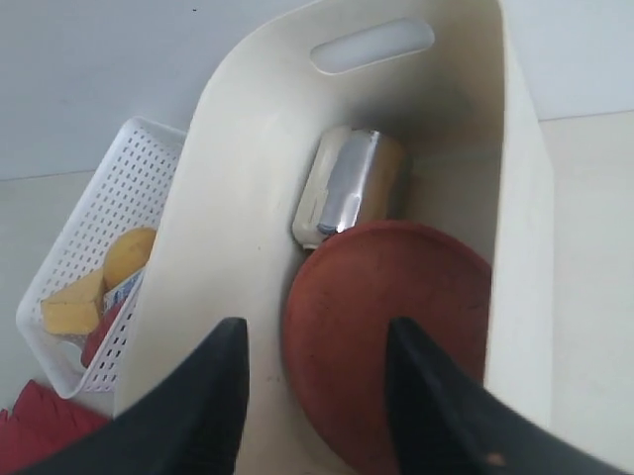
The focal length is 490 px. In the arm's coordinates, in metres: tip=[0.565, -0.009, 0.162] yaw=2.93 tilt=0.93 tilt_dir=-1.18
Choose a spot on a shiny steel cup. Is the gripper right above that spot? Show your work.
Shiny steel cup: at (348, 189)
Spot straight below the gripper: (526, 386)
Error right in the image ≈ -0.076 m
Error up in the image ≈ 0.115 m
Image right, in the arm's axes = (cos(yaw), sin(yaw)) = (cos(2.93), sin(2.93)) = (-0.978, 0.210)
Image up, in the arm's axes = (-sin(yaw), cos(yaw)) = (-0.210, -0.978)
Move = error right × image right + error up × image up = -0.076 × (-0.978, 0.210) + 0.115 × (-0.210, -0.978) = (0.050, -0.128) m
Goal = tip + move = (0.565, -0.009) + (0.050, -0.128) = (0.615, -0.137) m
Distance to move = √(0.050² + (-0.128)²) = 0.137 m
Lined up (within 0.02 m)? 0.137 ≥ 0.02, so no
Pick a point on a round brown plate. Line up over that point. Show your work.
Round brown plate: at (359, 315)
Spot straight below the gripper: (526, 386)
Error right in the image ≈ -0.078 m
Error up in the image ≈ 0.039 m
Image right, in the arm's axes = (cos(yaw), sin(yaw)) = (cos(2.93), sin(2.93)) = (-0.978, 0.210)
Image up, in the arm's axes = (-sin(yaw), cos(yaw)) = (-0.210, -0.978)
Move = error right × image right + error up × image up = -0.078 × (-0.978, 0.210) + 0.039 × (-0.210, -0.978) = (0.068, -0.055) m
Goal = tip + move = (0.565, -0.009) + (0.068, -0.055) = (0.633, -0.064) m
Distance to move = √(0.068² + (-0.055)²) = 0.087 m
Lined up before moving (within 0.02 m)? 0.087 ≥ 0.02, so no
